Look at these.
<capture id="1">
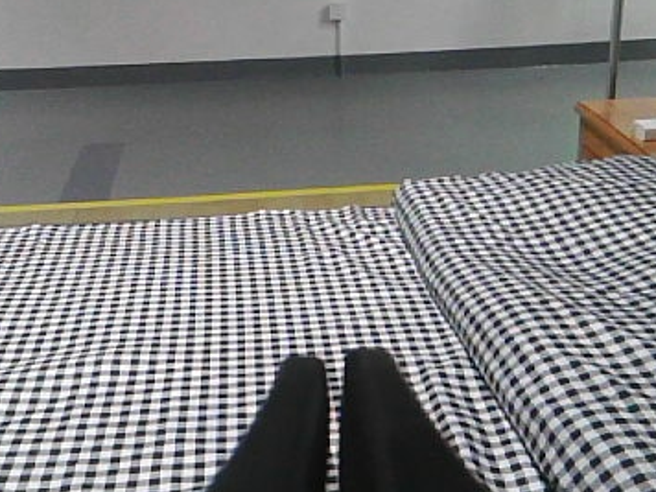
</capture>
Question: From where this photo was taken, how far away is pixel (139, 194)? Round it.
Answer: around 301 cm

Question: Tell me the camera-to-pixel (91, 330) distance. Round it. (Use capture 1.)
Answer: around 115 cm

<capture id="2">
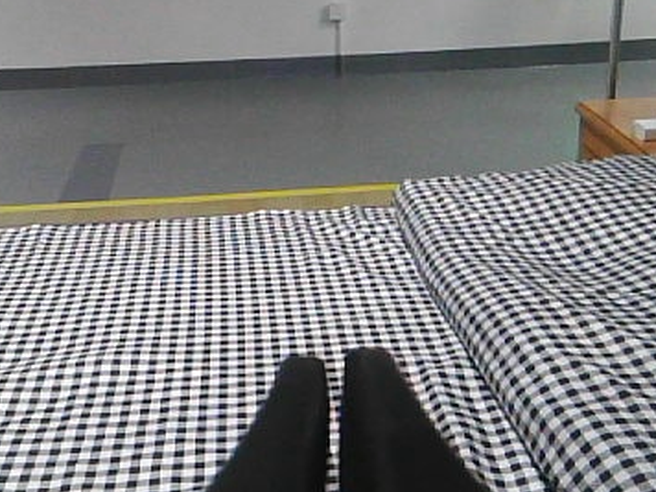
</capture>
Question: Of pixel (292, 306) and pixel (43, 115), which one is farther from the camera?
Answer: pixel (43, 115)

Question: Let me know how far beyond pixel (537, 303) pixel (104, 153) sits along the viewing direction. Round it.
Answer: around 242 cm

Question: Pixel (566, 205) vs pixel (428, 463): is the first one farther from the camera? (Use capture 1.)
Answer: yes

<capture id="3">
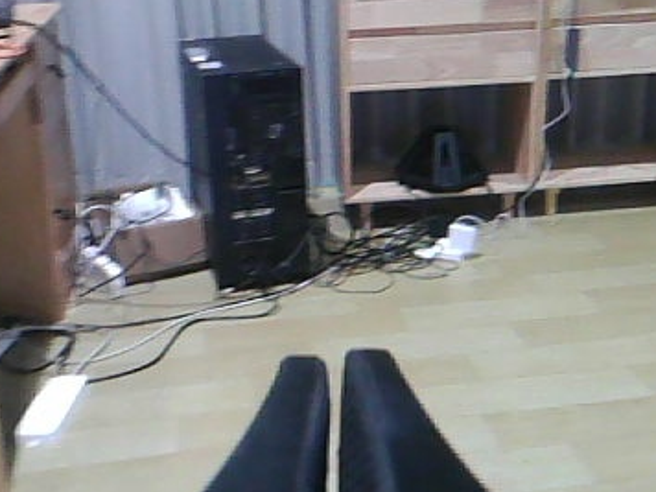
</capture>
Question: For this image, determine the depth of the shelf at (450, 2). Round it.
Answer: around 249 cm

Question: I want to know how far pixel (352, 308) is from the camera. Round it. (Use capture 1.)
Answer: around 117 cm

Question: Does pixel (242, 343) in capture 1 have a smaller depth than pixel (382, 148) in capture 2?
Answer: yes

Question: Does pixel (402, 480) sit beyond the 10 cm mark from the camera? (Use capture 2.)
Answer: no

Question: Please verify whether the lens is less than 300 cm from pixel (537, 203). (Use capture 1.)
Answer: yes

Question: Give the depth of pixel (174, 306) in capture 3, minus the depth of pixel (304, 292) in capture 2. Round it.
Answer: 108 cm

